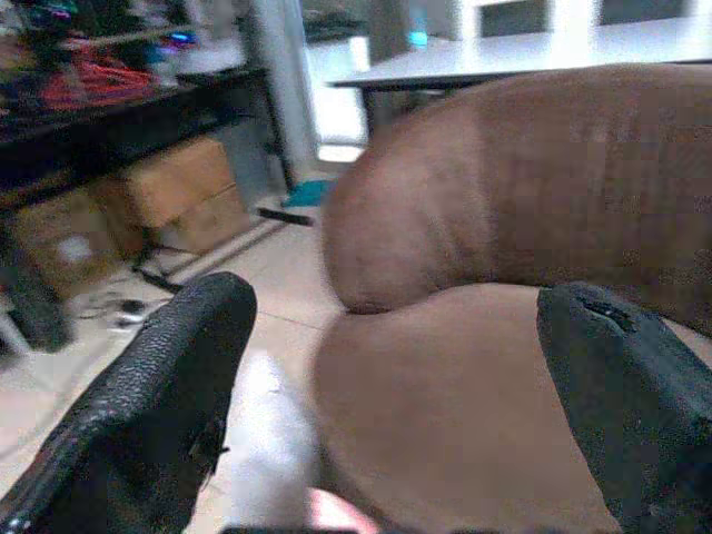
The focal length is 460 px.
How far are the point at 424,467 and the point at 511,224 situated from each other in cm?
47.6

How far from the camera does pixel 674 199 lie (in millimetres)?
689

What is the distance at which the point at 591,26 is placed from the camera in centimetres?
133.7

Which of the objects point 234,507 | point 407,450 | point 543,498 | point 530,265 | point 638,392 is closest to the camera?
point 638,392

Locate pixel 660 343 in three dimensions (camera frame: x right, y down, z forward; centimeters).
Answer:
(4.8, 1.2, 7.2)

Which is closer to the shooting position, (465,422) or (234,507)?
(465,422)

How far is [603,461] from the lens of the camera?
7.7 centimetres

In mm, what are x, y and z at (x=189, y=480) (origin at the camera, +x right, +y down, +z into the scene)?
(-27, 33, 70)

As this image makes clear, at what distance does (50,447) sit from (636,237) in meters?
0.838

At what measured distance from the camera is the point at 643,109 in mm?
718

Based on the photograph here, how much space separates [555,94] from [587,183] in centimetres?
17.4

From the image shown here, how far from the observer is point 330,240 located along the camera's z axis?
32.02 inches

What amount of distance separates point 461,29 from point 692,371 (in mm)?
1706

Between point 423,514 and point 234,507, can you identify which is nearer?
point 423,514

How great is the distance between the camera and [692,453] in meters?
0.061

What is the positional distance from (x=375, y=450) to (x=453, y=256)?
0.409 meters

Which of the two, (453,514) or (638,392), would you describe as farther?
(453,514)

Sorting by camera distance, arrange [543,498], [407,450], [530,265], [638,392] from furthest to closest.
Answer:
[530,265] > [407,450] > [543,498] > [638,392]

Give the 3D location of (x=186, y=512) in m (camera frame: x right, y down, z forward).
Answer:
(-0.028, 0.039, 0.071)

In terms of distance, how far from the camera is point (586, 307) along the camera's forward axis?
83mm

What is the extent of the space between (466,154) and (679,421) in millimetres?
823

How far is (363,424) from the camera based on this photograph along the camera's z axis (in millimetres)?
631

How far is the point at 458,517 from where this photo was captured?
511 millimetres
